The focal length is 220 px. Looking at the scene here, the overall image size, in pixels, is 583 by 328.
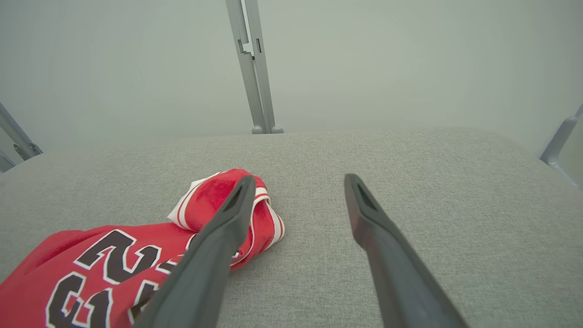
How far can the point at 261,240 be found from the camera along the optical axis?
8.07 inches

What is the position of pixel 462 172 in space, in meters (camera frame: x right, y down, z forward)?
(0.237, 0.013, 0.309)

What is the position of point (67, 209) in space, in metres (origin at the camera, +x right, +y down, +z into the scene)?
(-0.325, 0.067, 0.312)

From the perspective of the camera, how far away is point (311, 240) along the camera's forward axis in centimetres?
23.9

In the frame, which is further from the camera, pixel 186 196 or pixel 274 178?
pixel 274 178

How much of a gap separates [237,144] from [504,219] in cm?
39.6

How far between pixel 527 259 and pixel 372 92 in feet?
1.770

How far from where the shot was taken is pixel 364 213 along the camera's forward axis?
8.5 centimetres

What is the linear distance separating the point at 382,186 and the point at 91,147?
23.68 inches

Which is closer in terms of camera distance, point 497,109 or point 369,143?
point 369,143

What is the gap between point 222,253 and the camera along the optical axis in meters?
0.071

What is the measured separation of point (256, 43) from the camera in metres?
0.607

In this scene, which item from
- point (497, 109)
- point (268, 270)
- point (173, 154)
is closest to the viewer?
point (268, 270)

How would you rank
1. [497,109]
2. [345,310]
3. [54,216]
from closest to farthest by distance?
[345,310]
[54,216]
[497,109]

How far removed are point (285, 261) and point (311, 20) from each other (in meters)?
0.572

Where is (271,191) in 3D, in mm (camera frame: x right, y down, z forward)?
(-27, 38, 303)

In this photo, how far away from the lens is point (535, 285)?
0.603ft

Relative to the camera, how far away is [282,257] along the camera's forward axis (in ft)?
0.745

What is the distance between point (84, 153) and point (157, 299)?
1.892 feet

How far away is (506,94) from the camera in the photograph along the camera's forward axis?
619 millimetres

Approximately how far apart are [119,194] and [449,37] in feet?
2.567

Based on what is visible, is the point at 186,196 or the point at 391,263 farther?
the point at 186,196

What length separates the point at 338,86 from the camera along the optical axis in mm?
652
